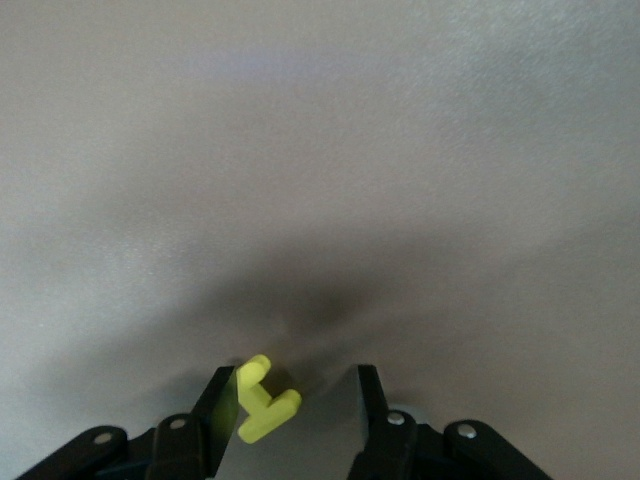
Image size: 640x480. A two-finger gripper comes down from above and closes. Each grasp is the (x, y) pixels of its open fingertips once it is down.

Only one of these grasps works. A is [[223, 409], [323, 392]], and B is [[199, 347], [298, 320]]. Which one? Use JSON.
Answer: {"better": "A", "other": "misses"}

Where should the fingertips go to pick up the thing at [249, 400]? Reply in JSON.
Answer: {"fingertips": [[226, 389], [325, 402]]}

